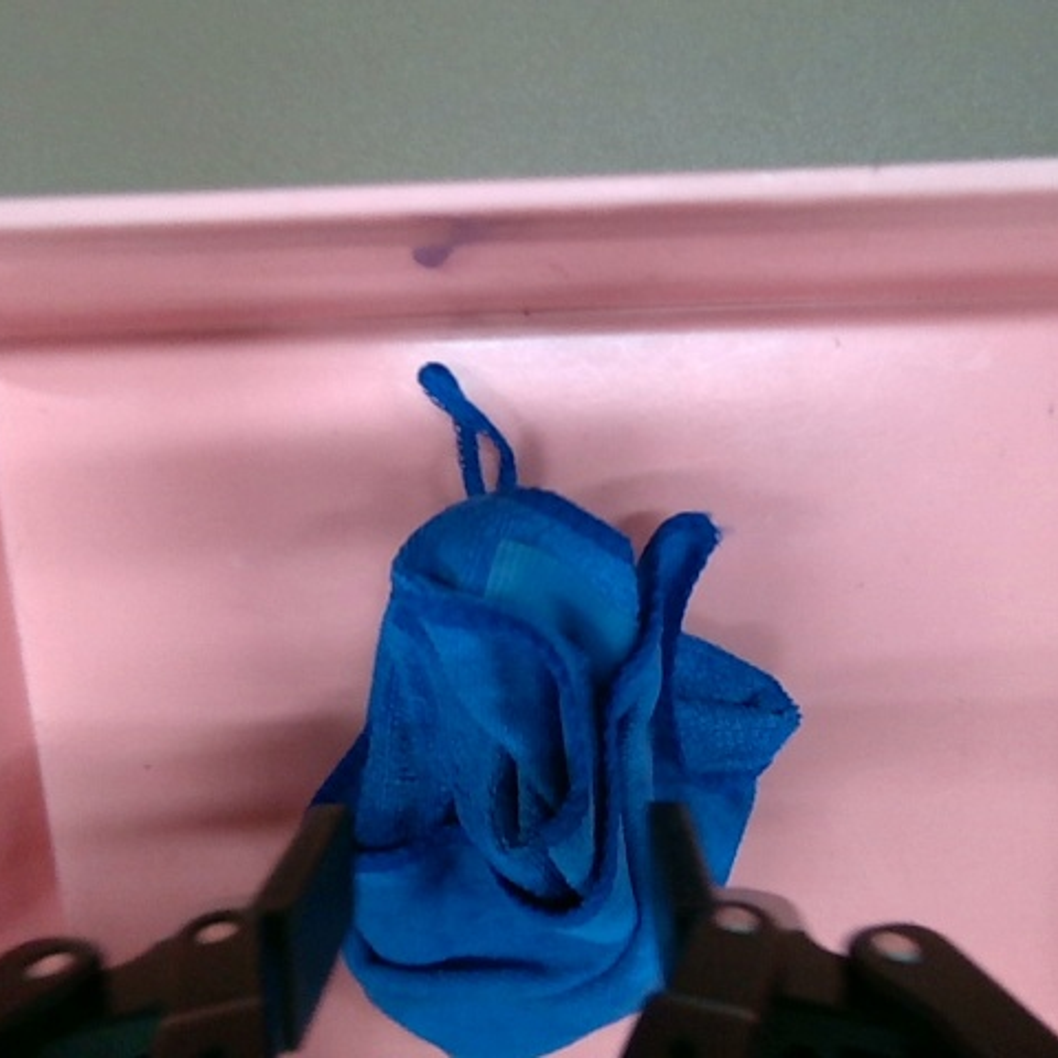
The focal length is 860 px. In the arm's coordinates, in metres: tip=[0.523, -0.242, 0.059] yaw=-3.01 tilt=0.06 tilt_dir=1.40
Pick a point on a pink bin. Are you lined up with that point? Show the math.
Pink bin: pixel (948, 391)
Going straight down, the gripper lands at: (507, 771)
Offset right in the image ≈ 0.111 m
Offset up in the image ≈ 0.083 m
Image right, in the arm's axes = (cos(yaw), sin(yaw)) = (cos(-3.01), sin(-3.01)) = (-0.991, -0.131)
Image up, in the arm's axes = (-sin(yaw), cos(yaw)) = (0.131, -0.991)
Move = offset right * image right + offset up * image up = 0.111 * (-0.991, -0.131) + 0.083 * (0.131, -0.991) = (-0.099, -0.097) m
Goal = tip + move = (0.523, -0.242) + (-0.099, -0.097) = (0.424, -0.339) m
Distance to move = sqrt((-0.099)^2 + (-0.097)^2) = 0.139 m
Lined up (within 0.02 m)? 0.139 >= 0.02, so no
